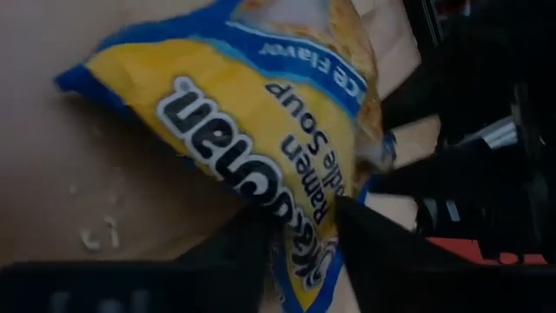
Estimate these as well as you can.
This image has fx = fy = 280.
[INFO] sideways alignment to the blue-and-yellow noodle packet: Left 20 millimeters.
[INFO] the blue-and-yellow noodle packet observed depth: 81 millimeters.
[INFO] up/down move to align with the blue-and-yellow noodle packet (tool frame): Up 50 millimeters.
